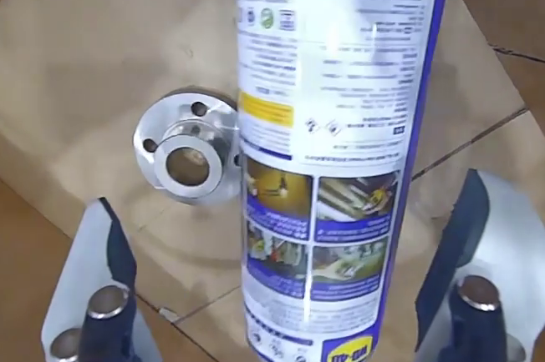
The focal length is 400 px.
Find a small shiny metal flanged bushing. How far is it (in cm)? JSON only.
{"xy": [186, 141], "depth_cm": 17.9}
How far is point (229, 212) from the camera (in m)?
0.210
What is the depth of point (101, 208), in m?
0.111
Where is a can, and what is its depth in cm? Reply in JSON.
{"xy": [338, 28], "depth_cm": 10.5}
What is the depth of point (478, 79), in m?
0.176
